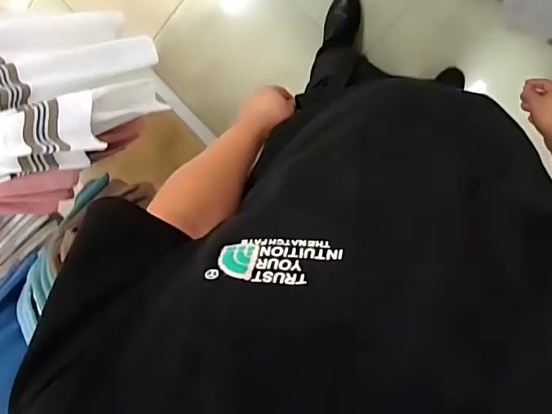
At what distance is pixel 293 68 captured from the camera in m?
1.498

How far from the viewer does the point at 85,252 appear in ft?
1.116

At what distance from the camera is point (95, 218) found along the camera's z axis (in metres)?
0.387

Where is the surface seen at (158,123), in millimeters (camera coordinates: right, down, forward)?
(-403, -272, 1605)

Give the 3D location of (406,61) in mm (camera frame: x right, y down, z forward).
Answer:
(410, -459, 1446)

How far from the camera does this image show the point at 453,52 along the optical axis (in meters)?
1.414

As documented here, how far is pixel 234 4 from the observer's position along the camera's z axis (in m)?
1.498

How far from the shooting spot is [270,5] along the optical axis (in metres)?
1.464

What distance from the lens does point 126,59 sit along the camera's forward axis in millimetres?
1315

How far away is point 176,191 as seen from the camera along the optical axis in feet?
1.631

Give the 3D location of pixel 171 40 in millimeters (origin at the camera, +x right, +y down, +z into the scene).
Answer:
(-382, -571, 1613)

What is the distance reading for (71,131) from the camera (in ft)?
2.918
